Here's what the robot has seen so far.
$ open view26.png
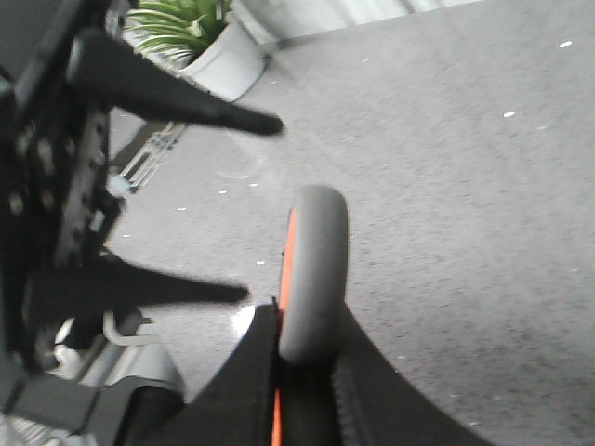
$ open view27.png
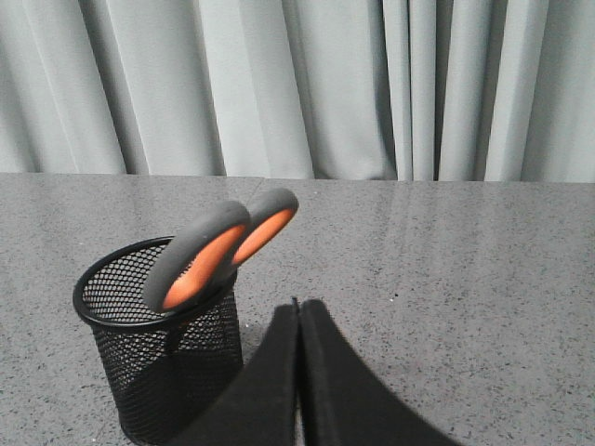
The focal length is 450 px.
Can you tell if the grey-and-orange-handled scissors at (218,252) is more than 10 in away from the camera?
No
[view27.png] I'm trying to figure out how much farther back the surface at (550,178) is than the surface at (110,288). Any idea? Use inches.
13 in
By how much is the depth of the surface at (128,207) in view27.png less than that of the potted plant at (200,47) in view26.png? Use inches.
17 in
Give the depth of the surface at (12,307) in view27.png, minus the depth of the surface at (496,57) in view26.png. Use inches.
-6 in
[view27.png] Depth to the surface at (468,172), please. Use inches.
24 in
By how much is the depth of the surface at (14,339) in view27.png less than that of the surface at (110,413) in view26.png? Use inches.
3 in
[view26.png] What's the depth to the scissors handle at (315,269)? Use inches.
3 in
